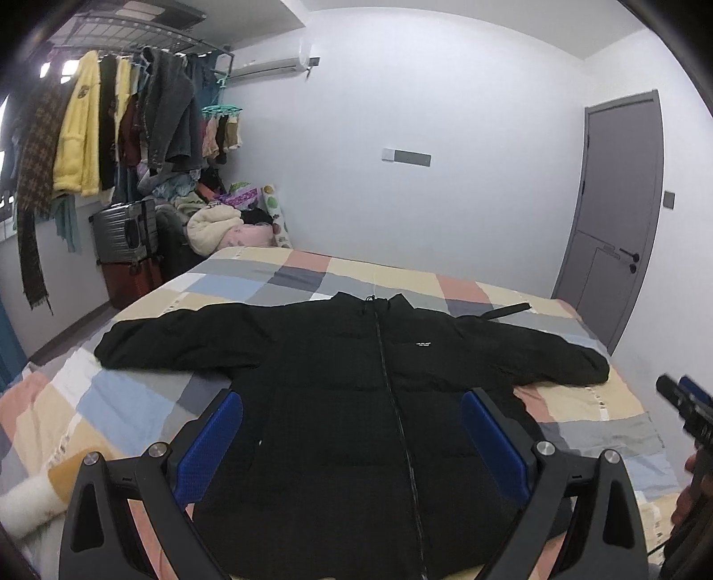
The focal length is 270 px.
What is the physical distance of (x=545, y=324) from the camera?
824 millimetres

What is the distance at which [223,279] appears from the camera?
920 mm

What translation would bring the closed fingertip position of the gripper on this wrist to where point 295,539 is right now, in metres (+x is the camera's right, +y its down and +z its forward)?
(-0.063, 0.217, 0.089)

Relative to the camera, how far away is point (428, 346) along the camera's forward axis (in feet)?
1.97

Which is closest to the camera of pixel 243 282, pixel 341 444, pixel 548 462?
pixel 548 462

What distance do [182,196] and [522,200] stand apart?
8.203 ft

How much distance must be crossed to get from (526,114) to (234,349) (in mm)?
2248

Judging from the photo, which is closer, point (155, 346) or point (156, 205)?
point (155, 346)

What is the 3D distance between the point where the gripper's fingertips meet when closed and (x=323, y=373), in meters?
0.38

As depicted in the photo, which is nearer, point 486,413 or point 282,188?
point 486,413

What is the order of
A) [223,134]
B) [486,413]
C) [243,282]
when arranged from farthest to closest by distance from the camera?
[223,134]
[243,282]
[486,413]

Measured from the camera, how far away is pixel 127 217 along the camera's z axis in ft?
4.03

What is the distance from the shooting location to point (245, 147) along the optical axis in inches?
71.47

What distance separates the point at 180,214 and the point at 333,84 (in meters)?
1.48

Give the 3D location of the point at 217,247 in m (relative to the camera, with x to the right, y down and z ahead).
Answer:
(-0.962, -0.451, 1.745)

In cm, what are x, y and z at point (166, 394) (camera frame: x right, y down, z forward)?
(-36.6, 16.4, 43.0)

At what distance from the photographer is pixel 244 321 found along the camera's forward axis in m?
0.56

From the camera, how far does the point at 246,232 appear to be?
1.76m

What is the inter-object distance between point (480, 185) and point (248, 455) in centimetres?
200.3

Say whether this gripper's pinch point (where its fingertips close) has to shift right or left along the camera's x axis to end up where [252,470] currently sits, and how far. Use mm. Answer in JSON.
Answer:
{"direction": "left", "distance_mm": 129}

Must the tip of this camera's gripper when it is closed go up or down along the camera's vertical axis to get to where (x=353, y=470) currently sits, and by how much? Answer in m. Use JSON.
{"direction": "down", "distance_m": 0.170}

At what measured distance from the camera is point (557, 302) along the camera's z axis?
1025 millimetres

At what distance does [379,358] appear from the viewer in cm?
56.4

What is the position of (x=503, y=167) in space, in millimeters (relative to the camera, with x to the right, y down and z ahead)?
(1066, -1021, 1532)

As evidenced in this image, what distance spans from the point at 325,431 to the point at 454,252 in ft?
6.02

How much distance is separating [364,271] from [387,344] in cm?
51.8

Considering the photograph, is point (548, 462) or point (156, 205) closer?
point (548, 462)
